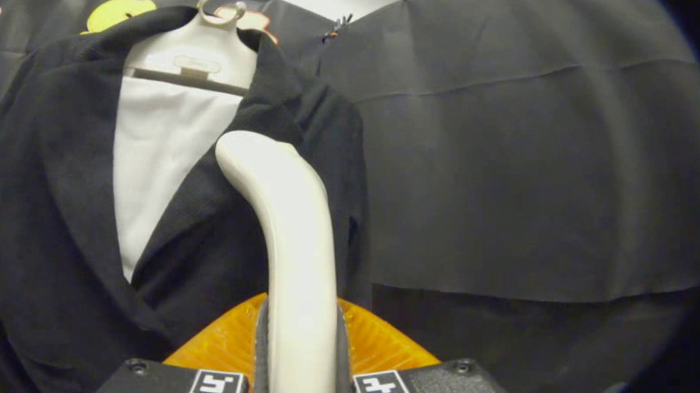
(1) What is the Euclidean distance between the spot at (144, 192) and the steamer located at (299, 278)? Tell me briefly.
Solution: Around 148 millimetres, point to point.
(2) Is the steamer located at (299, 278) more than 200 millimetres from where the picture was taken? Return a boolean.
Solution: False
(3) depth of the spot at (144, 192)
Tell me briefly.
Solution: Roughly 172 millimetres from the viewpoint.
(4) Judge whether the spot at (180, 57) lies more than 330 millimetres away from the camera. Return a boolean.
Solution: False
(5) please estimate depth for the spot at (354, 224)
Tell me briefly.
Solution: Roughly 282 millimetres.
